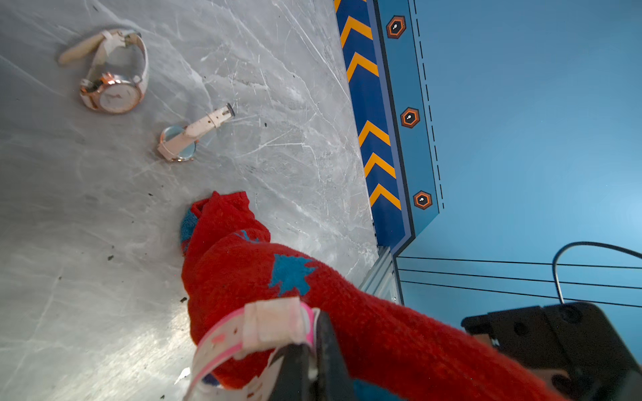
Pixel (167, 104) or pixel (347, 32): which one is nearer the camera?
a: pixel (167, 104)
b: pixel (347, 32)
a

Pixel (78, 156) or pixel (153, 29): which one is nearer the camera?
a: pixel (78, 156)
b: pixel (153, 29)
a

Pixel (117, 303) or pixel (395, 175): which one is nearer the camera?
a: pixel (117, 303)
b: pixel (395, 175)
a

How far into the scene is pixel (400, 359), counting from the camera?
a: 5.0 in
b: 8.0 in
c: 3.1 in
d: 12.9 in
c

